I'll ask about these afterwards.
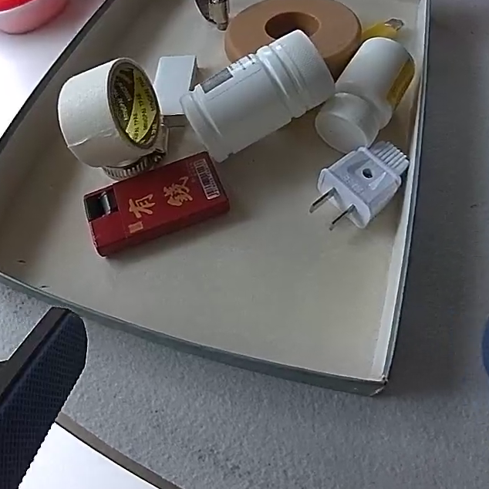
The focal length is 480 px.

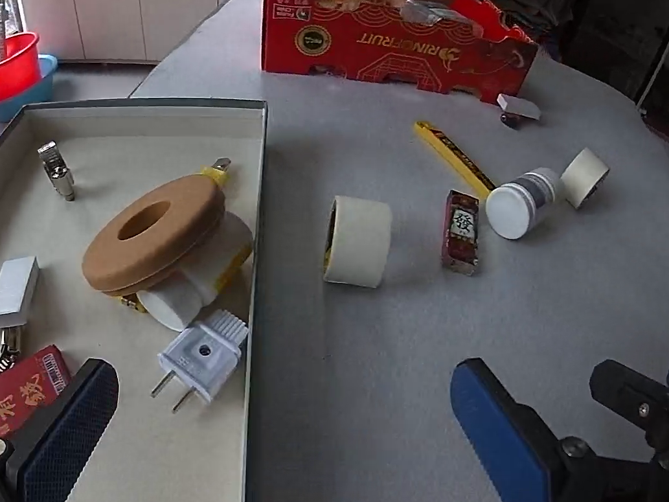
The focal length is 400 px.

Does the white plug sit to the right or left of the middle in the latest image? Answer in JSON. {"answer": "left"}
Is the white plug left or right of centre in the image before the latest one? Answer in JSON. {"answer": "right"}
